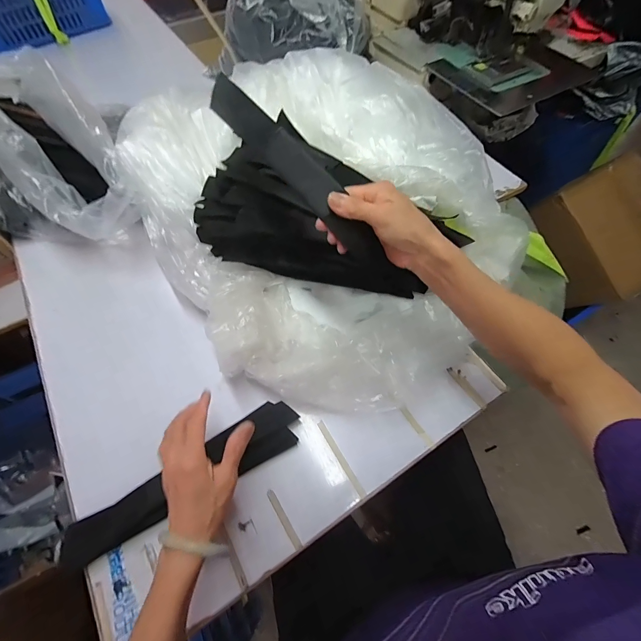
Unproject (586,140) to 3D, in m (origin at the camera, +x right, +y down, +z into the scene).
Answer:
(1.085, -0.732, 1.302)

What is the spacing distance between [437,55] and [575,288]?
855 mm

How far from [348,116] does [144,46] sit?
0.935 meters

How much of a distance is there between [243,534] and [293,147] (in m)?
0.464

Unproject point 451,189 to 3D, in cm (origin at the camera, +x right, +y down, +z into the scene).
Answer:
(22.0, -21.8, 53.5)

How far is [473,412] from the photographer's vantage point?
479mm

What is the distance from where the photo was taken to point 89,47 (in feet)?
3.409

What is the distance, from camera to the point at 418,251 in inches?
12.70

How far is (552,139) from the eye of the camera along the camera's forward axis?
4.411ft

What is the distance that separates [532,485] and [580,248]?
0.786 m

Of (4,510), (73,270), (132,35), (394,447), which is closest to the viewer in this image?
(394,447)

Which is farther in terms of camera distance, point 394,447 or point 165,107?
point 165,107

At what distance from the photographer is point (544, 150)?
139.2cm

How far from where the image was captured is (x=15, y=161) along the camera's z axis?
543 mm

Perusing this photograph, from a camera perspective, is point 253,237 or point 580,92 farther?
point 580,92

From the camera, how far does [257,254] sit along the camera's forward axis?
1.622 feet

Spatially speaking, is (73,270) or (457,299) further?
(73,270)

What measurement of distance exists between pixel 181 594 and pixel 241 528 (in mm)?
130

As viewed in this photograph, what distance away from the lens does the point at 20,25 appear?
37.88 inches

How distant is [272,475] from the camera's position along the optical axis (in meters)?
0.441

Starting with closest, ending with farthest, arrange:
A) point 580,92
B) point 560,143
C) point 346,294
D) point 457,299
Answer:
point 457,299 → point 346,294 → point 580,92 → point 560,143

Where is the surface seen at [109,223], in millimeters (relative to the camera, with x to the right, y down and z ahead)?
(-361, -166, 547)

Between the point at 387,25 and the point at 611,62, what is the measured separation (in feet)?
2.526
